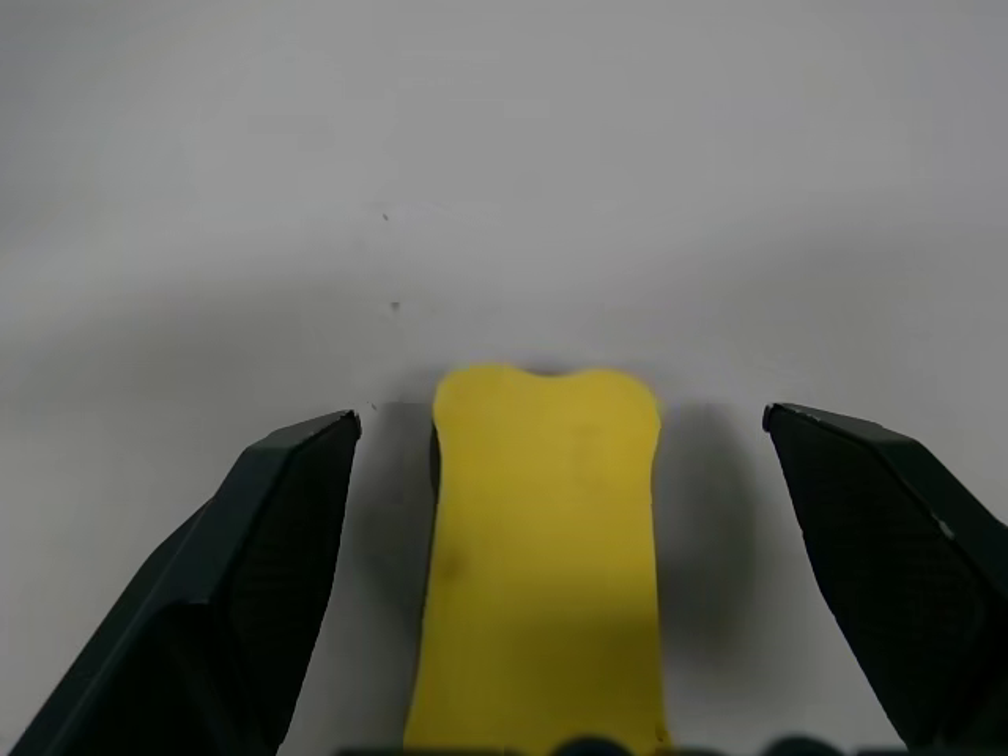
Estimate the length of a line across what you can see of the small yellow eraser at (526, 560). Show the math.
True size: about 3.5 cm
Opposite edges: (430, 558), (656, 564)
Size in pixels = sqrt((656 - 430)^2 + (564 - 558)^2) = 226 px
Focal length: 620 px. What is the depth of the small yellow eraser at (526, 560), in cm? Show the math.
Distance = focal length * true size / size in pixels = 620 * 3.5 / 226 = 9.6 cm
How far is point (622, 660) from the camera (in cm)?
8.8
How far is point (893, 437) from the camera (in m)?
0.08
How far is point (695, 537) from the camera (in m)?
0.11
